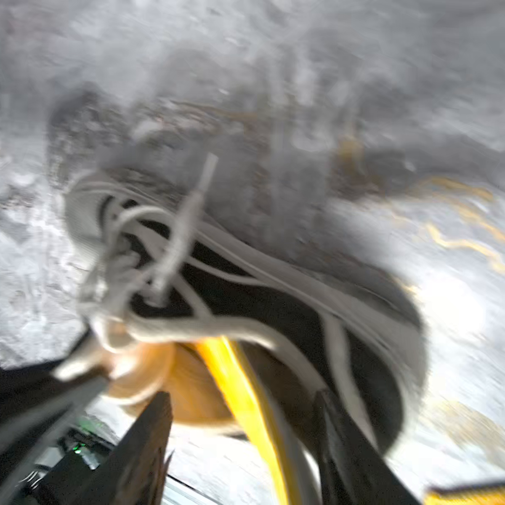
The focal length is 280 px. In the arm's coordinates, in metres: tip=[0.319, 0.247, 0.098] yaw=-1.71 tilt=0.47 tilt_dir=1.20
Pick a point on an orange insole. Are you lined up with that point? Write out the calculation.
Orange insole: at (233, 375)
Going straight down, the gripper lands at: (312, 286)
Gap right in the image ≈ -0.017 m
Gap up in the image ≈ -0.011 m
Image right, in the arm's axes = (cos(yaw), sin(yaw)) = (cos(-1.71), sin(-1.71)) = (-0.139, -0.990)
Image up, in the arm's axes = (-sin(yaw), cos(yaw)) = (0.990, -0.139)
Move = gap right · image right + gap up · image up = -0.017 · (-0.139, -0.990) + (-0.011) · (0.990, -0.139) = (-0.009, 0.018) m
New position = tip + move = (0.319, 0.247) + (-0.009, 0.018) = (0.310, 0.265) m
Distance to move = √((-0.009)² + 0.018²) = 0.02012 m
Lined up (within 0.02 m)? 0.02012 ≥ 0.02, so no
